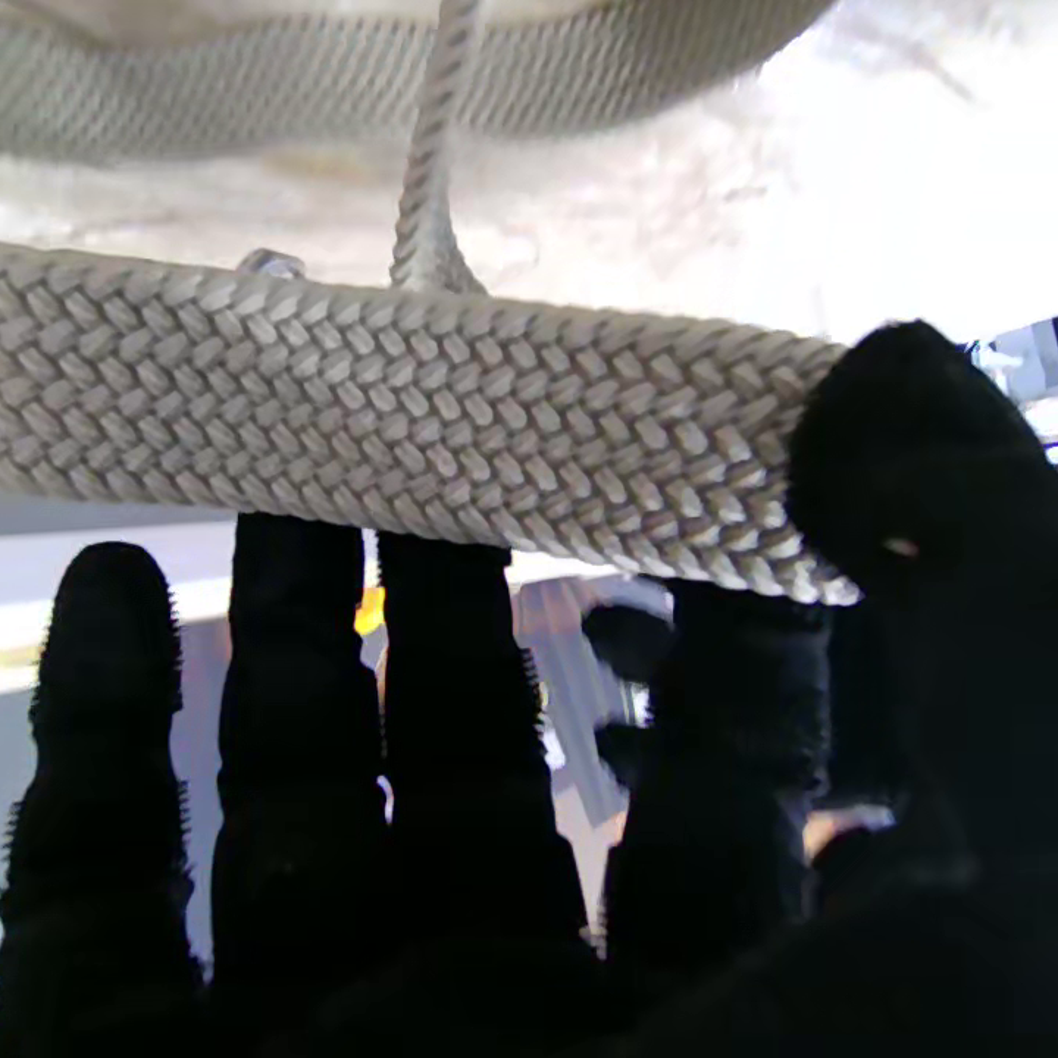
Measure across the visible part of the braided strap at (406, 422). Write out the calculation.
Actual size ≈ 3.0 cm
Edges: (392, 529), (424, 292)
Size in the image = √((424 − 392)² + (529 − 292)²) = 239 px
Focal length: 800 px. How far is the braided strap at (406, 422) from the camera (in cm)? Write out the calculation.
Depth = focal length × actual size ÷ size in the image = 800 × 3.0 ÷ 239 = 10.0 cm
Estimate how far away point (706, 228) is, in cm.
37.7
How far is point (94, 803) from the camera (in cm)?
10.2
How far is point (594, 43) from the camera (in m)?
0.207
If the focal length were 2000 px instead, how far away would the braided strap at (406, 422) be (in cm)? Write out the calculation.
Depth = focal length × actual size ÷ size in the image = 2000 × 3.0 ÷ 239 = 25.1 cm
